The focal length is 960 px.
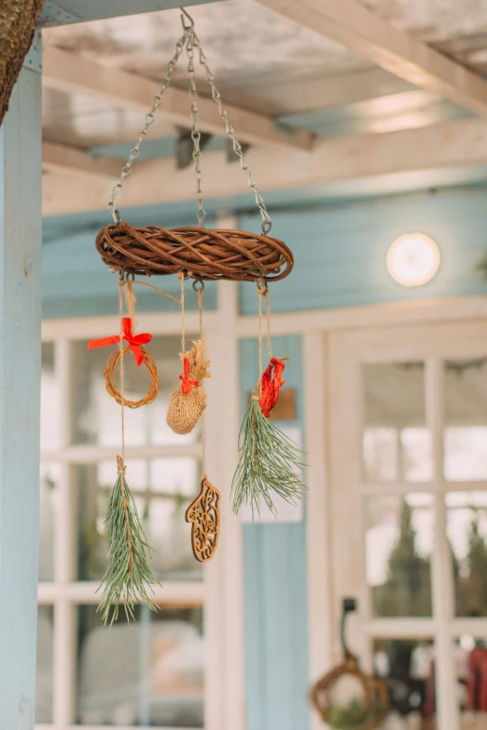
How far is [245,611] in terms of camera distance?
3.88 meters

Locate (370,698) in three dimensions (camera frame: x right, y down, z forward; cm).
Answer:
(48, 126, 363)

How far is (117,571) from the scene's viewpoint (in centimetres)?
169

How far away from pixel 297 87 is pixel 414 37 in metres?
0.50

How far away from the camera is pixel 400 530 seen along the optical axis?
3754 millimetres

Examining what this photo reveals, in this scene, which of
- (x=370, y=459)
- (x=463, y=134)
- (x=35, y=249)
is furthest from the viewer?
(x=370, y=459)

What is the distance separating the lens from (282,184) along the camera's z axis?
3486 millimetres

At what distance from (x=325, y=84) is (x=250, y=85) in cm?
24

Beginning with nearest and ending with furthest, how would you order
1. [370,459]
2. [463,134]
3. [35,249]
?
1. [35,249]
2. [463,134]
3. [370,459]

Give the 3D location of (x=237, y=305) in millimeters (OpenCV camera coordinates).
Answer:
(-25, -248, 4016)

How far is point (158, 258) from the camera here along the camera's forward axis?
1696 millimetres

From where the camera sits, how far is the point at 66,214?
13.1 ft

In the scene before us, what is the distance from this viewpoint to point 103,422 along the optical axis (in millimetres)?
4172

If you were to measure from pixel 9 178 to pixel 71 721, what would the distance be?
2.91 m

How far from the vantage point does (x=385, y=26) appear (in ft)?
8.43

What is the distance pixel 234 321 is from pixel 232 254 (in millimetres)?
2290

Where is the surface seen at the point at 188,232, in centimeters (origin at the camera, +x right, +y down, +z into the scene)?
(-10, -23, 170)

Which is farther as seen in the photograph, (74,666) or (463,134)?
(74,666)

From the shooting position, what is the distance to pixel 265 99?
10.6 feet

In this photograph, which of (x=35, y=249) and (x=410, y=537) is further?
(x=410, y=537)

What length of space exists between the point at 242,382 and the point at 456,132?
1.34 meters

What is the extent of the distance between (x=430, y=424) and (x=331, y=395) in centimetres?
41

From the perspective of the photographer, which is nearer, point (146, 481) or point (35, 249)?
point (35, 249)
